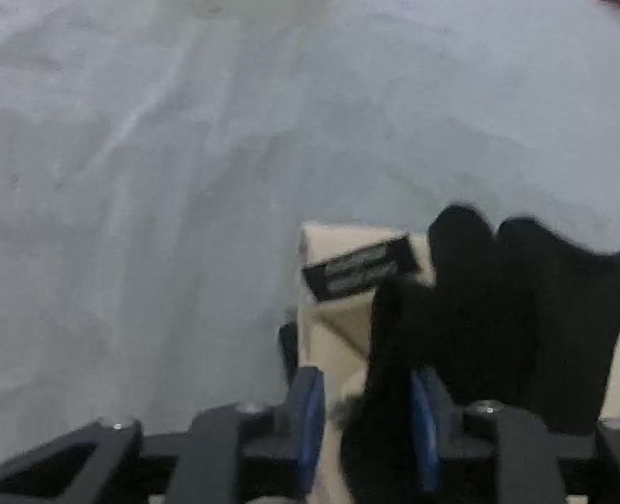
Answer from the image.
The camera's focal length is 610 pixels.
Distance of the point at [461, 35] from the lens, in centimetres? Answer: 55
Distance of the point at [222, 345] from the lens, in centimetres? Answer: 23
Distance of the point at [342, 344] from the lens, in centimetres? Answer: 19
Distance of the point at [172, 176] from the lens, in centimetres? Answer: 30
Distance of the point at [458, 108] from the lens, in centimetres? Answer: 43
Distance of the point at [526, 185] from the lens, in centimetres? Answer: 37
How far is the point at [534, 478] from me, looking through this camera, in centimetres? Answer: 8
